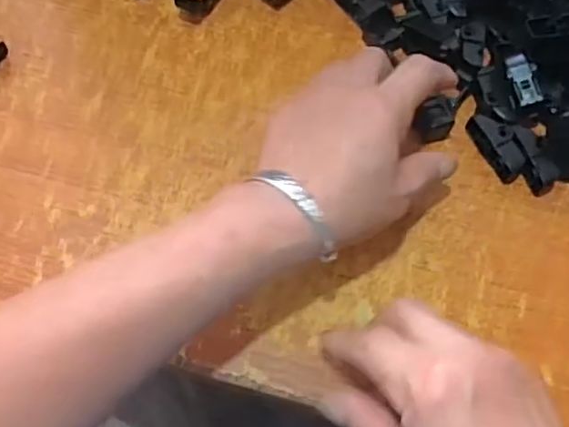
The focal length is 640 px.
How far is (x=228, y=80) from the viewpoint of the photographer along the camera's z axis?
44.4 centimetres

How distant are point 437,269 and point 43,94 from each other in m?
0.286

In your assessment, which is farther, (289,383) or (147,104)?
(147,104)

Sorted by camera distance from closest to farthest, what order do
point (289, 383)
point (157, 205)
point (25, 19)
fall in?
1. point (289, 383)
2. point (157, 205)
3. point (25, 19)

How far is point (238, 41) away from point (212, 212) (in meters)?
0.191

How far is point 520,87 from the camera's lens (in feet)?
1.383

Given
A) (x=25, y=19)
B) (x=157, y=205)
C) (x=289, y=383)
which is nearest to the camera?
(x=289, y=383)

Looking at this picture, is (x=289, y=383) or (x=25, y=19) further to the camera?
(x=25, y=19)

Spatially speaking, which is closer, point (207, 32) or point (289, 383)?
point (289, 383)

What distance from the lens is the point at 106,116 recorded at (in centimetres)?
42.7

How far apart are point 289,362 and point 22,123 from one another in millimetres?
236

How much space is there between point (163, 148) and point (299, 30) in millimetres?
137

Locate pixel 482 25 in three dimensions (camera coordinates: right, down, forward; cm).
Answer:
(14.0, -13.4, 45.1)

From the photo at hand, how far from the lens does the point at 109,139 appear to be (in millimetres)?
420

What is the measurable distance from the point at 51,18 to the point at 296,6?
182mm

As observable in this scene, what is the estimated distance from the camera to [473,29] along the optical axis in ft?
1.479

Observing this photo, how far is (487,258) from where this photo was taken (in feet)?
1.331

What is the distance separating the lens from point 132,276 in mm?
281

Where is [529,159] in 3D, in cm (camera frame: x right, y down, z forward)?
(15.5, -3.5, 41.3)

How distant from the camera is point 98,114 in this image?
42.7cm

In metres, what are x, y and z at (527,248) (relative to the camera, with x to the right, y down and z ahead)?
(0.151, 0.021, 0.410)

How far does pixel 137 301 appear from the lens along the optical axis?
0.898ft

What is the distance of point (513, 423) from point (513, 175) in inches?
7.33
